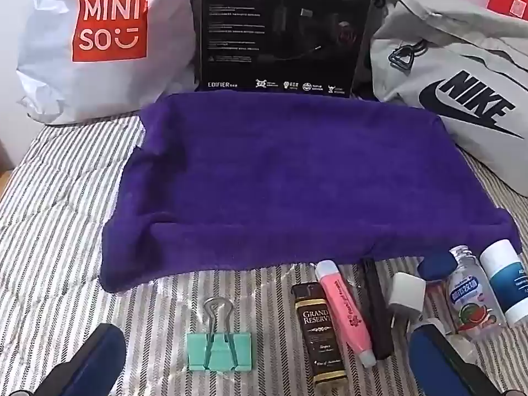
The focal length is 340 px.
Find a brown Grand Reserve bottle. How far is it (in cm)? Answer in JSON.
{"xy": [324, 335], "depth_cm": 22.0}
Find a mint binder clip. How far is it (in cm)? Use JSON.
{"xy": [219, 343], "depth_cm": 20.5}
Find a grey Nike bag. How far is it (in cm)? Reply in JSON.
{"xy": [494, 95], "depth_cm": 31.8}
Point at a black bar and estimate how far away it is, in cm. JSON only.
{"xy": [378, 309], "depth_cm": 22.5}
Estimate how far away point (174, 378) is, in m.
0.201
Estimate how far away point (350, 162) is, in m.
0.350
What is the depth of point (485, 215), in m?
0.282
